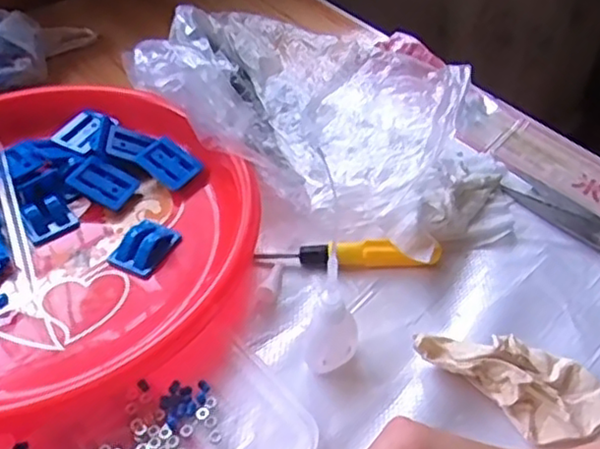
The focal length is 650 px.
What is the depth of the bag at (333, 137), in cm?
52.5
